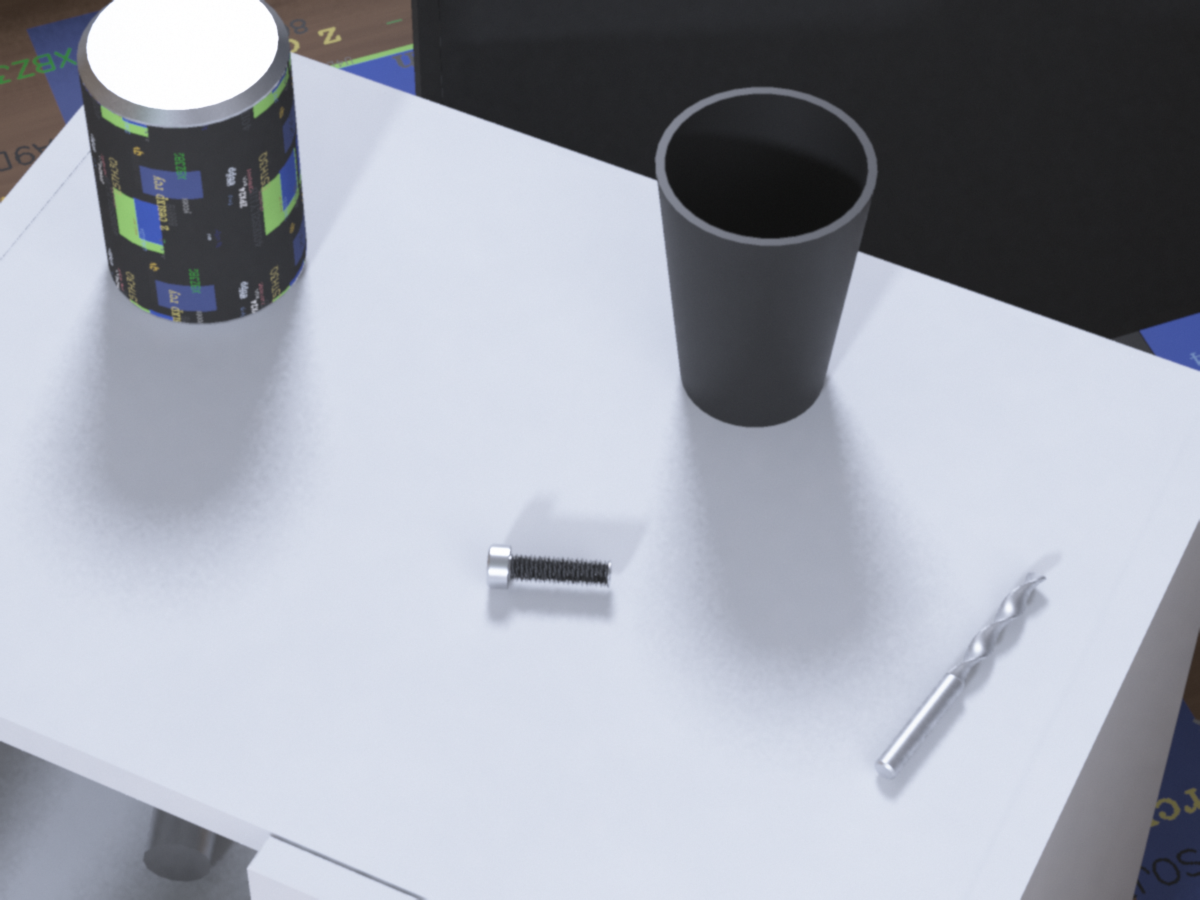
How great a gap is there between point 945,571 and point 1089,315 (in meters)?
0.524

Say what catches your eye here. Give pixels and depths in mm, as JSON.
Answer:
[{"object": "bolt", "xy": [541, 569], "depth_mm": 1129}, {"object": "can", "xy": [195, 155], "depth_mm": 1141}]

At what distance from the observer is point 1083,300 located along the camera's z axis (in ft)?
5.349

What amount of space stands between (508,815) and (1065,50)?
558mm

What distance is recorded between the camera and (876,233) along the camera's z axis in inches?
60.27

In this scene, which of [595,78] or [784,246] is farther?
[595,78]

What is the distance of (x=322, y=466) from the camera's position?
117.1 centimetres

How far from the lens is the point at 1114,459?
1176mm

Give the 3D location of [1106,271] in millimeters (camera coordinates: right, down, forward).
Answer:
(248, -87, 1620)

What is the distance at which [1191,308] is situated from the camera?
167.1 centimetres

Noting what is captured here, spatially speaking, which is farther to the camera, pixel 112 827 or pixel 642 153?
pixel 642 153

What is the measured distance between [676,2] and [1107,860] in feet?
1.285

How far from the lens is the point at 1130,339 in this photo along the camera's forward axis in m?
1.773

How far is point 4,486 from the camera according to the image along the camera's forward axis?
1.164 metres

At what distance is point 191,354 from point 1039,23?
457mm

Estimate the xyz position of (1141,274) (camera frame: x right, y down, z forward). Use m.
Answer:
(0.267, -0.087, 1.632)

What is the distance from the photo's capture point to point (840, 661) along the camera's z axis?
1119mm

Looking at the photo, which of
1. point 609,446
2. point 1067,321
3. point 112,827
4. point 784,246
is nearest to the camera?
point 784,246
